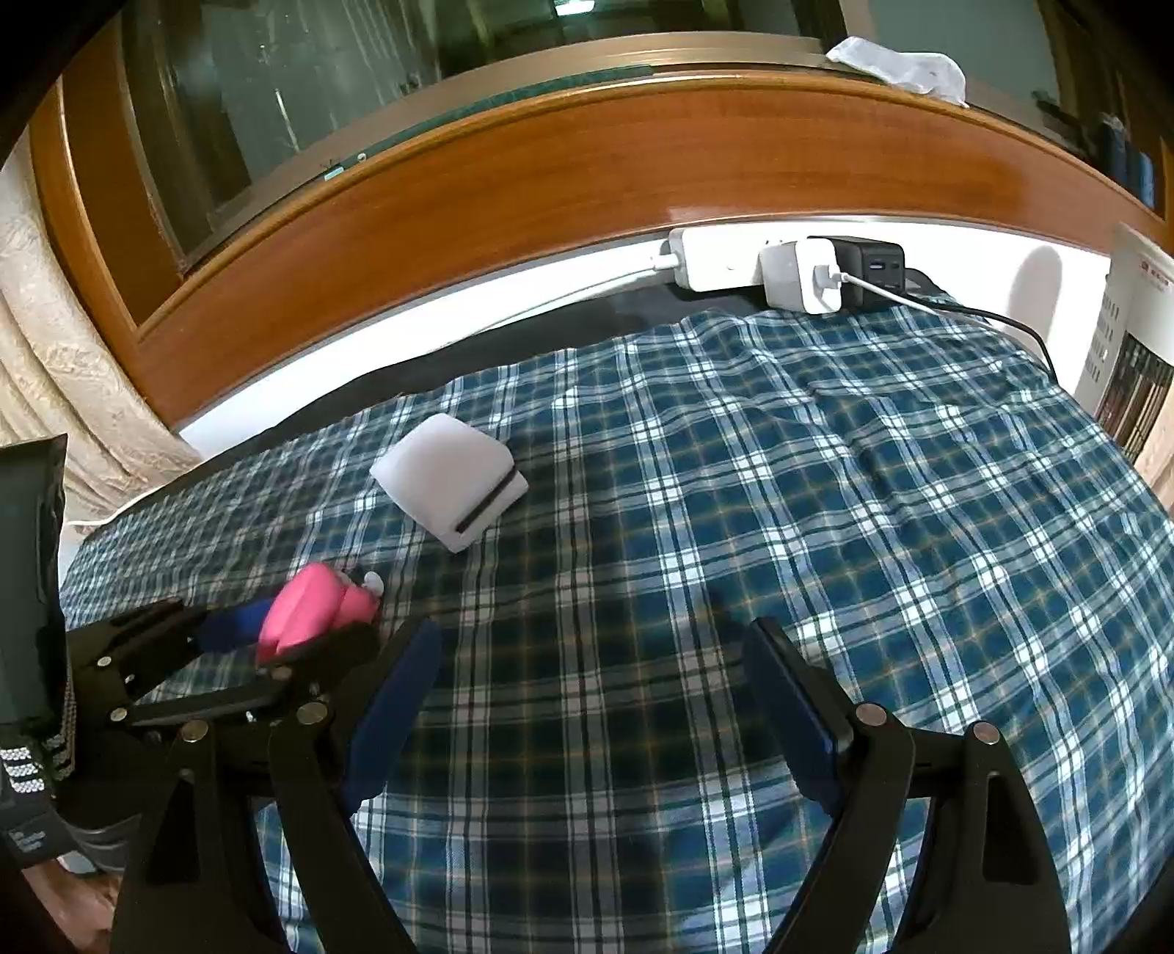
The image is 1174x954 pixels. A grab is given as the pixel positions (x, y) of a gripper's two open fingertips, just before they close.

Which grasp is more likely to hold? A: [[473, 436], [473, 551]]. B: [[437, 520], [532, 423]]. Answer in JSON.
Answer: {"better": "A", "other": "finger_hits_object"}

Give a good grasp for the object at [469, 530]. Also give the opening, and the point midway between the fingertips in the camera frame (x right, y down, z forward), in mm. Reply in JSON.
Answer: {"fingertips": [[376, 550], [515, 432]], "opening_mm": 87, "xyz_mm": [-65, -4, 201]}

